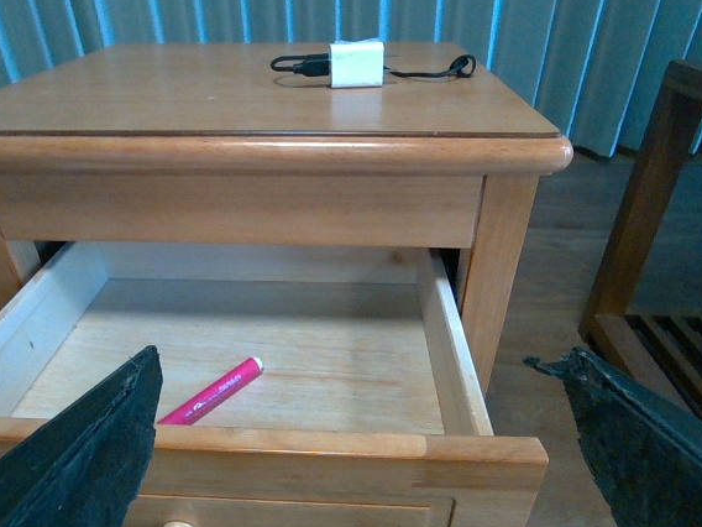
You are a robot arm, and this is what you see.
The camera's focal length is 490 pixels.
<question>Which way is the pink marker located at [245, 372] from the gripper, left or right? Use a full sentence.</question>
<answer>With the gripper as reference, the pink marker located at [245, 372] sits to the left.</answer>
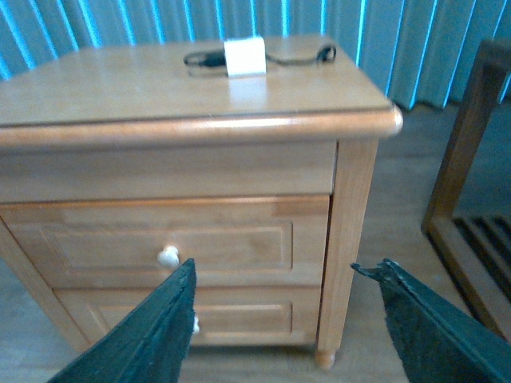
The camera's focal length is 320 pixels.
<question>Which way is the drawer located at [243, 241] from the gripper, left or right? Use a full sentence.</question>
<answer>With the gripper as reference, the drawer located at [243, 241] sits to the left.</answer>
